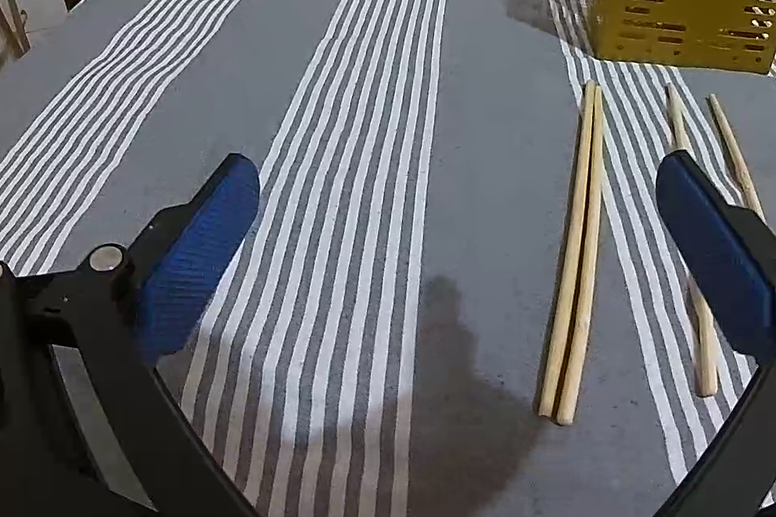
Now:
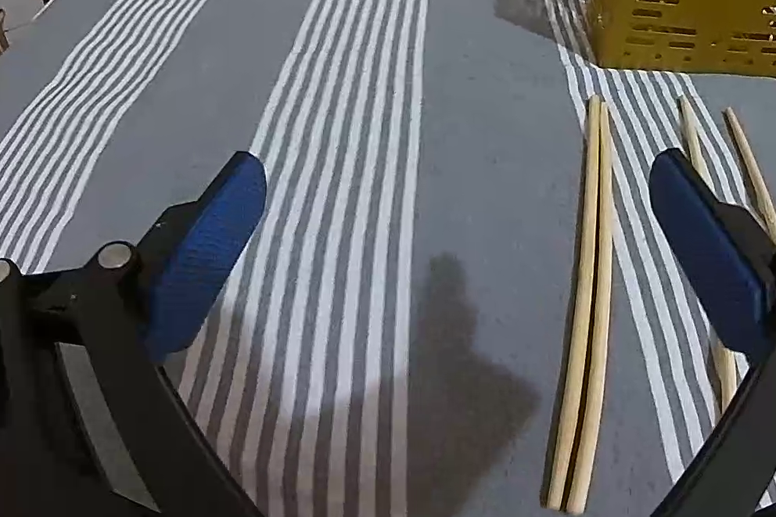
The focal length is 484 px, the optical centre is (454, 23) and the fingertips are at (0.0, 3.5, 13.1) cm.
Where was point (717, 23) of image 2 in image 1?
[703, 21]
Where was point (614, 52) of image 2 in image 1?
[609, 46]
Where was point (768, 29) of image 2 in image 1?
[750, 27]
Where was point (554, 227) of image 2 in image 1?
[549, 192]
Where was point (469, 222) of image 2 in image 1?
[474, 211]
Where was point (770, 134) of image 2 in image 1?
[751, 119]
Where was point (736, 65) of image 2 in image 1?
[722, 60]
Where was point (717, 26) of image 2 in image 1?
[703, 23]
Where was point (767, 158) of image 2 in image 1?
[745, 138]
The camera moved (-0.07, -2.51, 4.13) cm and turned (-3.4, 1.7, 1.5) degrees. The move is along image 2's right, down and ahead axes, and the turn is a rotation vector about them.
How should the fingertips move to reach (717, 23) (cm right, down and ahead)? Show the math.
In image 1: (703, 21)
Lens distortion: large, but it mostly cancels out here
Without the rotation = (703, 21) rotated by (3.4, -1.7, -1.5) degrees = (685, -14)
Shift in y = -14 - 23 = -37 px
Pixels from centre = -14 - 23 = -37 px
Depth = (focal length * move down - pixels from centre * move ahead) / shift = (484 * (-2.51) - (-37) * 4.13) / (-37) = (-1214.84 - (-152.81)) / (-37) = -1062.03 / (-37) = 28.7 cm
Right of the camera: about 17.5 cm
Down from the camera: about 0.0 cm
Offset = (right, down, depth) - fingertips = (17.5, 0.0, 28.7) - (0.0, 3.5, 13.1) = (17.5, -3.5, 15.6) cm
Between the fingers? no
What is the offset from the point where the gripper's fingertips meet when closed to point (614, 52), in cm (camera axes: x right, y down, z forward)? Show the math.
In image 1: (609, 46)
Lens distortion: small
Without the rotation = (609, 46) rotated by (3.4, -1.7, -1.5) degrees = (593, 13)
Shift in y = 13 - 52 = -39 px
Pixels from centre = 13 - 23 = -10 px
Depth = (focal length * move down - pixels from centre * move ahead) / shift = (484 * (-2.51) - (-10) * 4.13) / (-39) = (-1214.84 - (-41.3)) / (-39) = -1173.54 / (-39) = 30.1 cm
Right of the camera: about 10.4 cm
Down from the camera: about 1.9 cm
Offset = (right, down, depth) - fingertips = (10.4, 1.9, 30.1) - (0.0, 3.5, 13.1) = (10.4, -1.6, 17.0) cm
Between the fingers? no
